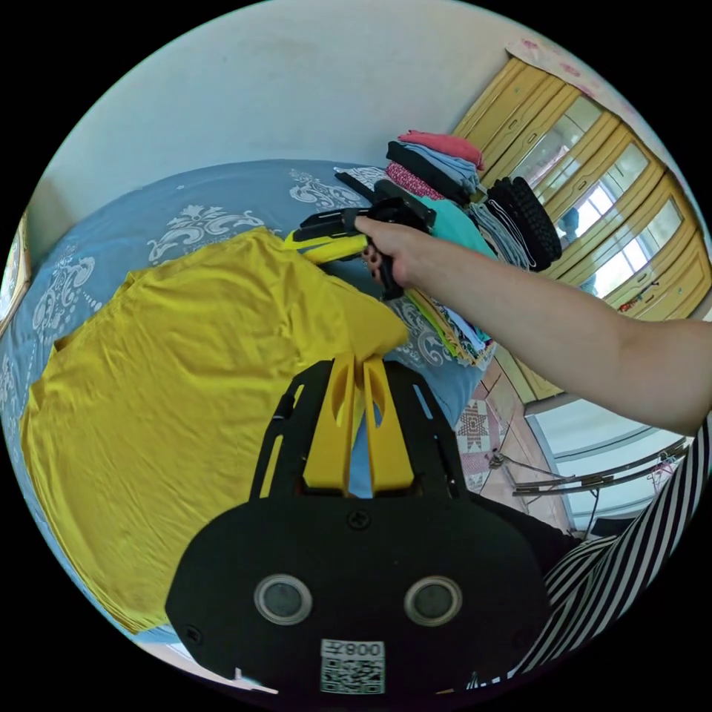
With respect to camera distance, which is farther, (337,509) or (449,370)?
(449,370)

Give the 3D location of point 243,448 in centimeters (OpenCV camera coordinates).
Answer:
(-17.7, 13.4, 27.6)

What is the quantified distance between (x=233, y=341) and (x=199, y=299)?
0.13m

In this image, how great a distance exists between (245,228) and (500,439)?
246.0 centimetres

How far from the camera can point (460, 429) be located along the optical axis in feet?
4.99

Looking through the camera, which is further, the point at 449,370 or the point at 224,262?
the point at 449,370

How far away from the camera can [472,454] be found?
149.3cm

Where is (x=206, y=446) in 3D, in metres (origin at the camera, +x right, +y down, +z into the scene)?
(-0.232, 0.131, 0.252)

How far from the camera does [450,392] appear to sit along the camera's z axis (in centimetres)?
51.4

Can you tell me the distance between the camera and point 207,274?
358mm

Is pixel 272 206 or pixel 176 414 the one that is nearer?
pixel 176 414

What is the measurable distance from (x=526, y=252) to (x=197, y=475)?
1.73 m

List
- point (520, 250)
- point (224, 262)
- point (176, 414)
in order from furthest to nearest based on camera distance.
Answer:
point (520, 250)
point (224, 262)
point (176, 414)

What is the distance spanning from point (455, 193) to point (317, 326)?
1.40m

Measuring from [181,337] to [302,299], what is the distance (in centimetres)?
25.4

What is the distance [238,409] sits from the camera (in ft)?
0.97

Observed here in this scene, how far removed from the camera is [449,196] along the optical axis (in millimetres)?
1025

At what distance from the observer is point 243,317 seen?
35.8 cm

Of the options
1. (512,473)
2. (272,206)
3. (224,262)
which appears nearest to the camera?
(224,262)

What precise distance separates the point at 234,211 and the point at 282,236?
0.20 meters

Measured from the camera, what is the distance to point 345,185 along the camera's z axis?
80.0 cm

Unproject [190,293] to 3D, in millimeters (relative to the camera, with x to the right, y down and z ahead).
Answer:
(-341, -139, 328)

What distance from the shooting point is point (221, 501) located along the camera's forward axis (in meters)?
0.23
